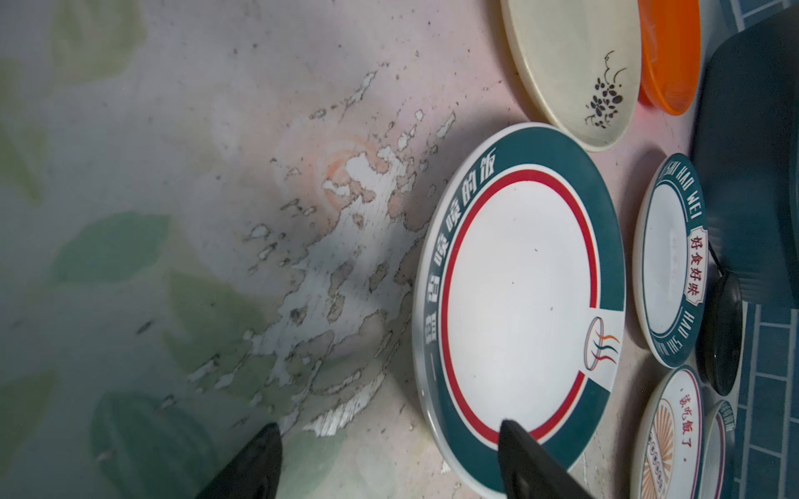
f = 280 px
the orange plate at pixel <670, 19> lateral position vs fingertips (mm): 261 to the right
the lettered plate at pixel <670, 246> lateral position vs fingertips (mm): 290 to the right
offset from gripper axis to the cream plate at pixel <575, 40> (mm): 128 to the right / 134 up
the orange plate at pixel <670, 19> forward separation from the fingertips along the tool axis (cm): 26.4
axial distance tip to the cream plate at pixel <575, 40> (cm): 17.1
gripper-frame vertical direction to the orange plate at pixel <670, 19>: up
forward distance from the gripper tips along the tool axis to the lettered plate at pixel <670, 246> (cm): 20.1
